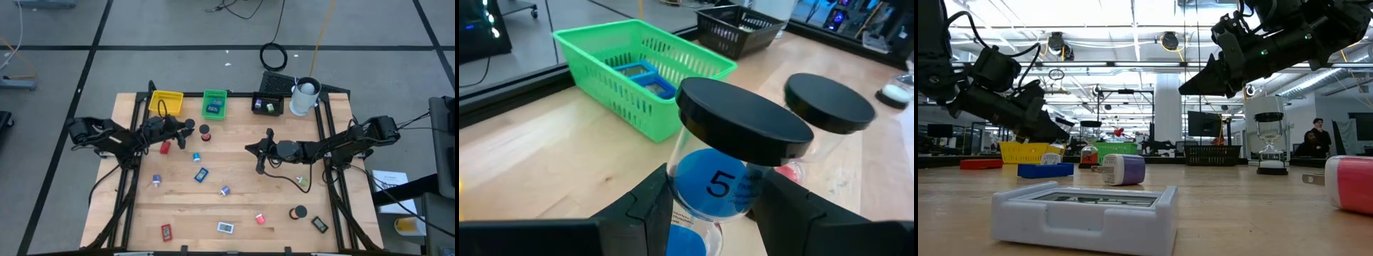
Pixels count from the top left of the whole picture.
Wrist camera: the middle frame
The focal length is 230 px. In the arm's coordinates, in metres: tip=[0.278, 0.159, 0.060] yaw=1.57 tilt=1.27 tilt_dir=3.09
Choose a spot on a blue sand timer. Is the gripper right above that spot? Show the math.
Blue sand timer: pixel (743, 128)
Spot straight below the gripper: (709, 170)
Error right in the picture ≈ -0.003 m
Error up in the picture ≈ -0.027 m, ignoring height (the point only appears above the landing spot because of the viewpoint)
Picture right, in the arm's axes = (cos(yaw), sin(yaw)) = (cos(1.57), sin(1.57)) = (0.001, 1.000)
Picture up, in the arm's axes = (-sin(yaw), cos(yaw)) = (-1.000, 0.001)
Move = error right × picture right + error up × picture up = -0.003 × (0.001, 1.000) + (-0.027) × (-1.000, 0.001) = (0.027, -0.003) m
Target = tip + move = (0.278, 0.159) + (0.027, -0.003) = (0.305, 0.156) m
Distance to move = √(0.027² + (-0.003)²) = 0.027 m
Lined up (within 0.02 m)? 0.027 ≥ 0.02, so no
